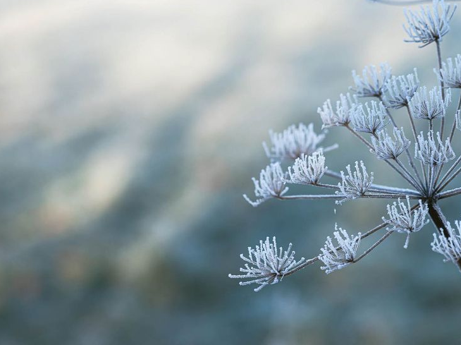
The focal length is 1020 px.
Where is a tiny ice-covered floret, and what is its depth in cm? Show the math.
Location: (267, 264)
Endpoints: (228, 277), (303, 258)
Size in the image = √((303 − 228)² + (277 − 258)²) = 77 px
Physical size ≈ 2.0 cm
Depth = focal length × physical size / size in the image = 1020 × 2.0 / 77 = 26.5 cm
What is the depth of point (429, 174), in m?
0.274
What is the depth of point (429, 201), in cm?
27.1
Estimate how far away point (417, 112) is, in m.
0.281
